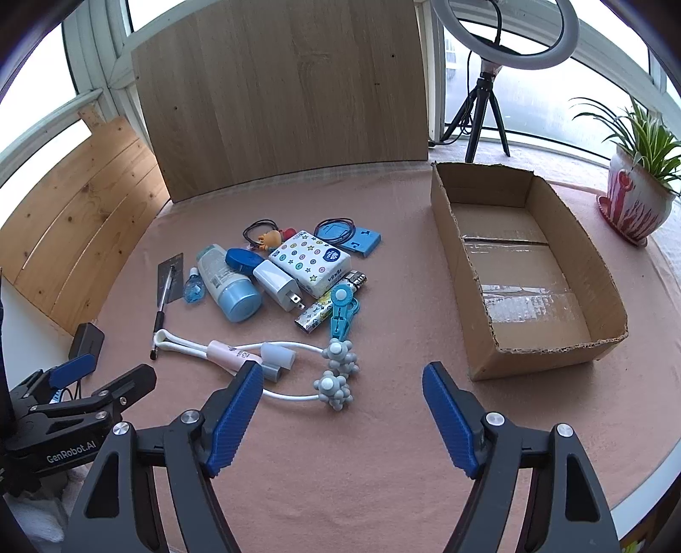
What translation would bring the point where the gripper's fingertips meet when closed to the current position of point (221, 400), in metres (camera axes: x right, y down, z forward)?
(-0.042, -0.001, -0.052)

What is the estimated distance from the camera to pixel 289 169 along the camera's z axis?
0.45m

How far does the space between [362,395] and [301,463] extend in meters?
0.07

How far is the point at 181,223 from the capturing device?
0.41 meters

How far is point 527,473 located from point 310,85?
57.3 centimetres

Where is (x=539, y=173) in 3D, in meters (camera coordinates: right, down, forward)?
(0.407, -0.249, 0.381)

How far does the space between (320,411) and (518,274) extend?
24.8cm

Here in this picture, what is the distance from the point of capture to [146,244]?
0.40 m

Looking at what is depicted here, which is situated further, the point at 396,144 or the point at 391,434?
the point at 396,144

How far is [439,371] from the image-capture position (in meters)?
0.10

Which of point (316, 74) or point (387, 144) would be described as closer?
point (316, 74)

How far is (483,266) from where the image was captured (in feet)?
0.84

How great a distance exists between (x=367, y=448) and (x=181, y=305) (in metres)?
0.27

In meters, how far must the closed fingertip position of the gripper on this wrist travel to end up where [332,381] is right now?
0.05

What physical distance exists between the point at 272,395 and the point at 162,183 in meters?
0.59

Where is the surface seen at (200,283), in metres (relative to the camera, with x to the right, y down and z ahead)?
(-0.175, -0.015, 0.293)

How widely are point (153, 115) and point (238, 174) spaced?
25.2 cm

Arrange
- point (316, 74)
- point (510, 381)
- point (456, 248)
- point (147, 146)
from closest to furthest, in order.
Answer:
point (510, 381), point (456, 248), point (316, 74), point (147, 146)

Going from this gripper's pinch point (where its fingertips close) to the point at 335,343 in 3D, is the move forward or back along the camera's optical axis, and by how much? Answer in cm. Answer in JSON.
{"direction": "forward", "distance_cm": 5.6}

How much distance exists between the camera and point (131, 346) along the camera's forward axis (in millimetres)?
262

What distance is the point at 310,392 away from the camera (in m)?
0.21

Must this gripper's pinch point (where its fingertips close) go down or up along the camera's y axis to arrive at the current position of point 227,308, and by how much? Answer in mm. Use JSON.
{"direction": "up", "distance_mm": 23}

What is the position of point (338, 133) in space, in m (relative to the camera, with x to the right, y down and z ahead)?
(-0.005, -0.282, 0.398)

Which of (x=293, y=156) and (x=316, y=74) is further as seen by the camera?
(x=293, y=156)

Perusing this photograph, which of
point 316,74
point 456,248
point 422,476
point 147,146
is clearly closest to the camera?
point 422,476

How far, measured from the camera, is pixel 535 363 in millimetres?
153

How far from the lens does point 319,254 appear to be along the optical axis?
0.866ft
